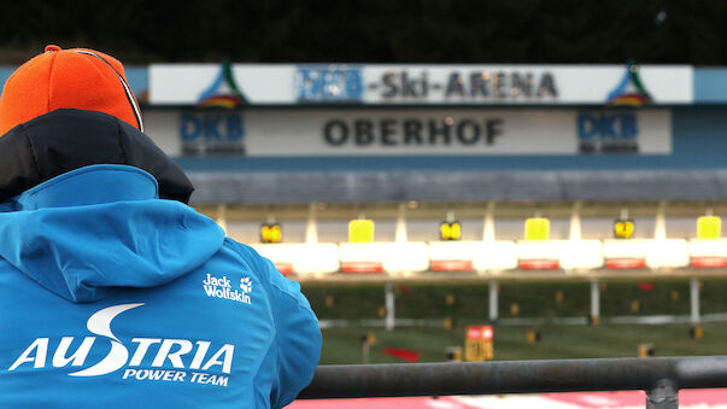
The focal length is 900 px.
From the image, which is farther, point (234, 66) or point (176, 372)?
point (234, 66)

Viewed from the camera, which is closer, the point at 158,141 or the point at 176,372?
the point at 176,372

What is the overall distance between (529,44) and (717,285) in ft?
74.4

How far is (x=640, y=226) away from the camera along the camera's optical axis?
75.8 feet

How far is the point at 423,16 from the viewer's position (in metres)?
49.2

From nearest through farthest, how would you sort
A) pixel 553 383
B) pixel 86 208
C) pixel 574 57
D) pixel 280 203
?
1. pixel 86 208
2. pixel 553 383
3. pixel 280 203
4. pixel 574 57

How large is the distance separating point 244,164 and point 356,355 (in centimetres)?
779

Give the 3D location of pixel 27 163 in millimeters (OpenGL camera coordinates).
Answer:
(-584, 71, -1566)

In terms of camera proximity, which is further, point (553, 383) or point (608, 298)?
point (608, 298)

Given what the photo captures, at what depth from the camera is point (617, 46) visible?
162 ft

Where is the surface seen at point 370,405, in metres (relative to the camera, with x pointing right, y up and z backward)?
(0.10, -2.82, -12.66)

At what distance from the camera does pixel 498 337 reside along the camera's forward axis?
21.0m

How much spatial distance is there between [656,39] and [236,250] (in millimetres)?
52167

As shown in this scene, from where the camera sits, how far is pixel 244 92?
23766 mm

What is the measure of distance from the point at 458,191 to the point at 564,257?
3028 millimetres

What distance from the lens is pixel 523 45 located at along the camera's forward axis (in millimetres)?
49344

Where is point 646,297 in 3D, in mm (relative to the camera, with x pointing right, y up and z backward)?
(8521, -2792, -27156)

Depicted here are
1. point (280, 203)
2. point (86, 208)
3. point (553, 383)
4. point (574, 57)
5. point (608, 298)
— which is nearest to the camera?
point (86, 208)

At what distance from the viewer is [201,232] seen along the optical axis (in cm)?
165

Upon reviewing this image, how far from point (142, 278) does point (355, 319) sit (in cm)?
2359

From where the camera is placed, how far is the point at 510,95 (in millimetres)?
24250

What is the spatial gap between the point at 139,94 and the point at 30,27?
30.5 metres

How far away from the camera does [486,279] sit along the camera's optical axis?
21.8 metres
